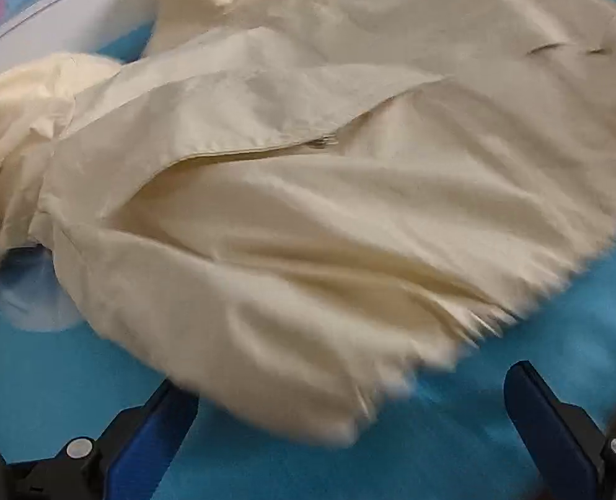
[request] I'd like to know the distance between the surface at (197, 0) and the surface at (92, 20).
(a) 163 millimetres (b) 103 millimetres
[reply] a
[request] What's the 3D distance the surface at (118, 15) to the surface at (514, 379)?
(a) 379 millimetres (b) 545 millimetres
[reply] b
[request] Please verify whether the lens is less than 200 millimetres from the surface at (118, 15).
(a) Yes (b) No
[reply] b
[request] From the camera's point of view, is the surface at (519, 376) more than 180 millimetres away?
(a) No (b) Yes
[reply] a
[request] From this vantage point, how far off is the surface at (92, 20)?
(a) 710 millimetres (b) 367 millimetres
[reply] b
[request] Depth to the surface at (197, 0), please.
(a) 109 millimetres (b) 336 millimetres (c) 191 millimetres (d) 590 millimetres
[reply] b
